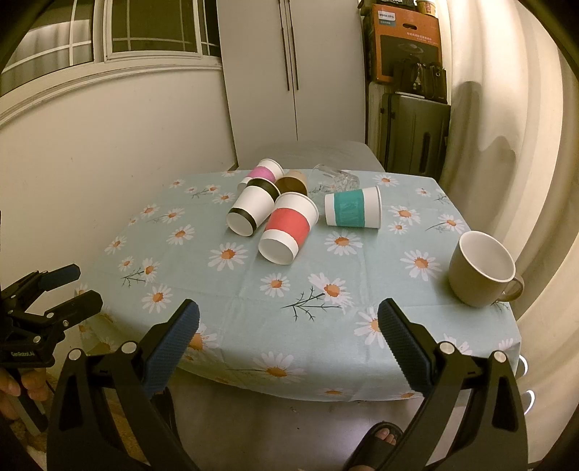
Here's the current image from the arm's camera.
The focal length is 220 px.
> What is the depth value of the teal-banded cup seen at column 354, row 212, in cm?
Around 33.9 centimetres.
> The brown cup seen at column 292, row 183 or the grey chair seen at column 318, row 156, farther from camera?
The grey chair sits farther back.
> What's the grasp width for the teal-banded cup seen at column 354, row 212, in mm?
Around 61 millimetres across.
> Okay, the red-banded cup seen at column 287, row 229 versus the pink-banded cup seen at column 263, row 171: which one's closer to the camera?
The red-banded cup.
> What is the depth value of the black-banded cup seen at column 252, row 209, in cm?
Maybe 36.2 centimetres.
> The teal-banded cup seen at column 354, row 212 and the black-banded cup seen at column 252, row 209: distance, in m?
Roughly 0.164 metres in a straight line.
